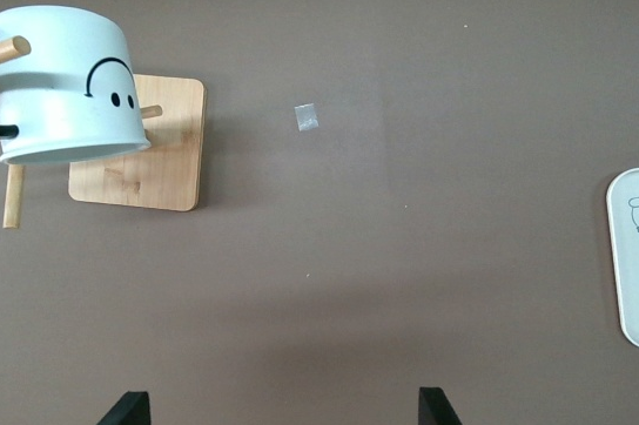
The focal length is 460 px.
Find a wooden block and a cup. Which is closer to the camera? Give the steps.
Wooden block: at (160, 176), depth ≈ 55.8 cm
Cup: at (66, 105), depth ≈ 27.7 cm
Comparison: 27.7 < 55.8
Closer to the camera: cup
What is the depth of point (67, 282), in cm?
58.1
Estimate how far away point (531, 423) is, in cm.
56.3
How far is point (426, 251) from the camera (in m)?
0.556
